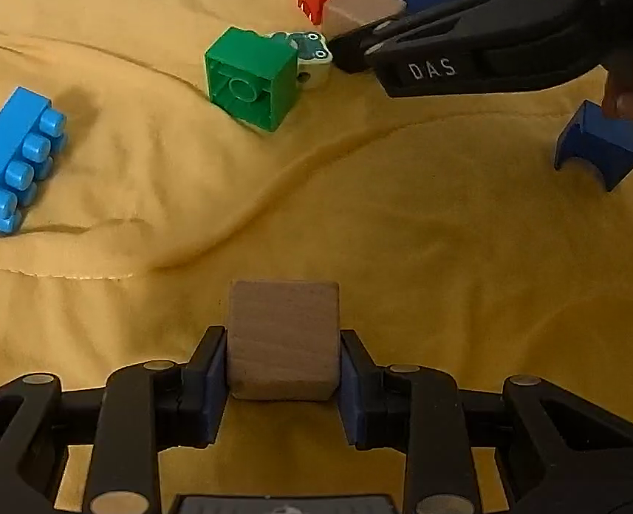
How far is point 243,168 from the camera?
201mm

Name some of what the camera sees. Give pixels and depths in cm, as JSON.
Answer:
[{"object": "wooden cube", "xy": [283, 339], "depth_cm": 13.9}, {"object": "light blue brick", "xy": [9, 159], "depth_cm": 16.0}, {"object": "dark blue arch block", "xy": [595, 145], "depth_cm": 21.0}]

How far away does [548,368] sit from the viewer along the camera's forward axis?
17.3 centimetres

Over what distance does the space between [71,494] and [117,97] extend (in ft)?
0.508

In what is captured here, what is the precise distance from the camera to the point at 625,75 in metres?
0.131

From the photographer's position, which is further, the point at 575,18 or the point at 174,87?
the point at 174,87

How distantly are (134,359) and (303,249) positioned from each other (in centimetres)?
6.6

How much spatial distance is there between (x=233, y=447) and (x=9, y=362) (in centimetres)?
7.1

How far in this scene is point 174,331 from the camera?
0.531 ft

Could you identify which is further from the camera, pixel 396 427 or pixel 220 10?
pixel 220 10

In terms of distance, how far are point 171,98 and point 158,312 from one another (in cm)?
9.5

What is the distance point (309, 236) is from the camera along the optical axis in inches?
7.37

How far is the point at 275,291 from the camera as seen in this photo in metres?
0.144

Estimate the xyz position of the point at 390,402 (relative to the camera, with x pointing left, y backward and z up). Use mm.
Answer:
(-14, -104, -28)

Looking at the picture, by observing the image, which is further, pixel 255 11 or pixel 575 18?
pixel 255 11

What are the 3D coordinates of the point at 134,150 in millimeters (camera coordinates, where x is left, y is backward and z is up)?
(68, -198, 40)

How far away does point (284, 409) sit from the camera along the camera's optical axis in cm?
15.5

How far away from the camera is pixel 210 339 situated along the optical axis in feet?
0.439
